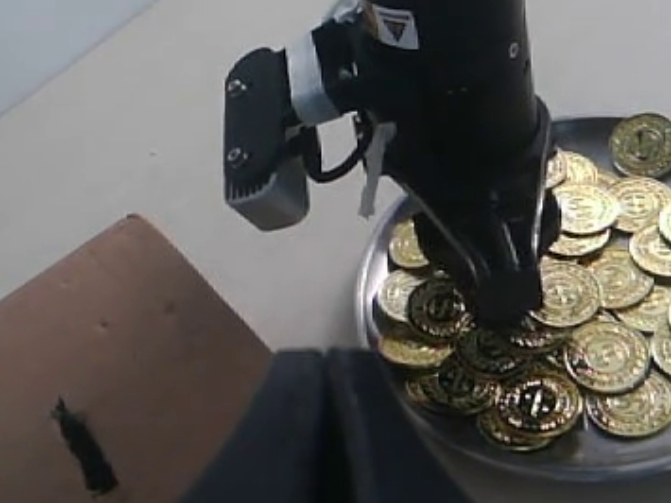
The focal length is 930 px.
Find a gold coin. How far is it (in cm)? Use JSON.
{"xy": [649, 144], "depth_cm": 46.1}
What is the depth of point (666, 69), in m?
0.513
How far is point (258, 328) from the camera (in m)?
0.464
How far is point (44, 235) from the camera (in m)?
0.569
